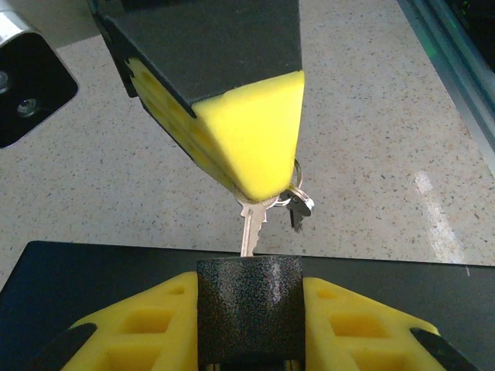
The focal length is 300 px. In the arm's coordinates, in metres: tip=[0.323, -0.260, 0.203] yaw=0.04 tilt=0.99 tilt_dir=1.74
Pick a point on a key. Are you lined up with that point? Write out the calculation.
Key: pixel (249, 227)
Going straight down, the gripper lands at: (251, 295)
Gap right in the image ≈ 0.001 m
Gap up in the image ≈ 0.020 m
Image right, in the arm's axes = (cos(yaw), sin(yaw)) = (cos(0.04), sin(0.04)) = (0.999, 0.040)
Image up, in the arm's axes = (-sin(yaw), cos(yaw)) = (-0.040, 0.999)
Move = gap right · image right + gap up · image up = 0.001 · (0.999, 0.040) + 0.020 · (-0.040, 0.999) = (0.000, 0.020) m
New position = tip + move = (0.323, -0.260) + (0.000, 0.020) = (0.323, -0.240) m
Length of the move = √(0.000² + 0.020²) = 0.02000 m
Lined up (within 0.02 m)? 0.02000 ≥ 0.02, so no
